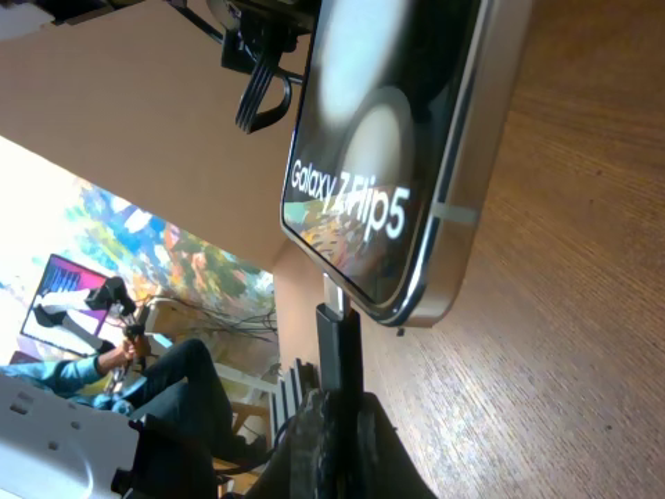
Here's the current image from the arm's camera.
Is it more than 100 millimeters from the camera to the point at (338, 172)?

No

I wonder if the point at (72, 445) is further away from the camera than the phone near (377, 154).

Yes

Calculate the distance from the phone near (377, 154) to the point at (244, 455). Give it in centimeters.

The distance is about 177.8 centimeters.

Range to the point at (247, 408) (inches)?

About 73.9 inches.

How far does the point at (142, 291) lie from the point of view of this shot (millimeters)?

Around 2148 millimeters.

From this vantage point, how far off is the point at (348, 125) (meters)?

That's 0.080 meters.

